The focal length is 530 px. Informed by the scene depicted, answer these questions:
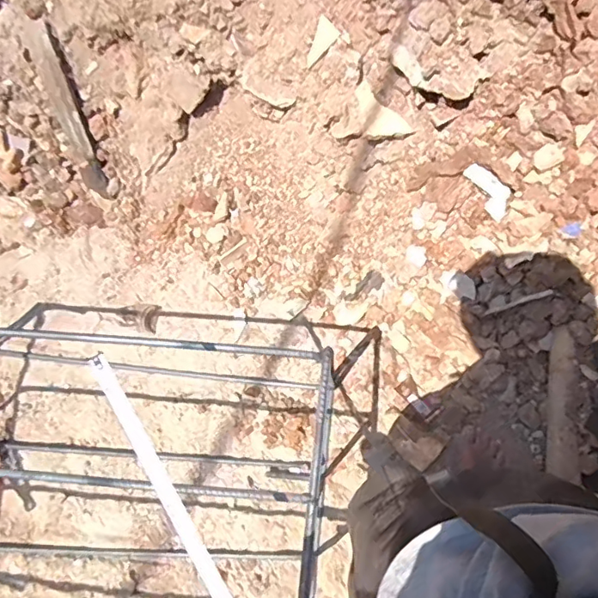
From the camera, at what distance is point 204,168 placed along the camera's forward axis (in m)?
1.23

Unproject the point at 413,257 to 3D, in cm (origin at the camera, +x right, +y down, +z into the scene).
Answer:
(24.1, -8.8, 110.6)

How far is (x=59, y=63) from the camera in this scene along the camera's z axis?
3.897 ft

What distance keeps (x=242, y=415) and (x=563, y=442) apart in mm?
669

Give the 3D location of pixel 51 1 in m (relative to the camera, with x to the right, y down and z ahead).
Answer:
(-0.539, -0.650, 1.148)

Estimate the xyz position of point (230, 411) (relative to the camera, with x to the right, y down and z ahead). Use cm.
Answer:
(-15.6, 25.9, 120.3)

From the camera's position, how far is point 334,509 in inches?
44.39

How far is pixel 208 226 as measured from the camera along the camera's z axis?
126.1 centimetres

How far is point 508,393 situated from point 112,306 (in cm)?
92.9

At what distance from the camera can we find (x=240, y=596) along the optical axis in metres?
1.11

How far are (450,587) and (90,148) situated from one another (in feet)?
3.91

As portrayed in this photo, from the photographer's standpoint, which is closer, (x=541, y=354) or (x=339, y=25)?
(x=339, y=25)

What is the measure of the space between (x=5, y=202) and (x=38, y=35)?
395 mm

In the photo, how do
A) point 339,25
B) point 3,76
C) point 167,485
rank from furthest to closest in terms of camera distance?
point 3,76
point 339,25
point 167,485

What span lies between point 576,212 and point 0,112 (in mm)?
1298

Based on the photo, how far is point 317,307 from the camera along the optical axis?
1235mm

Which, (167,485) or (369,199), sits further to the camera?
(369,199)

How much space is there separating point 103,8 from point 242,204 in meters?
0.49

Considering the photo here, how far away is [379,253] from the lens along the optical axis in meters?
1.17

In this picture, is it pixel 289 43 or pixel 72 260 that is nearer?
pixel 289 43

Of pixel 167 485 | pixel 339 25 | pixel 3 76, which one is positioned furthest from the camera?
pixel 3 76

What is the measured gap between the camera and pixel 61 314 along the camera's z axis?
4.144 feet

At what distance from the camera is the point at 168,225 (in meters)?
1.28
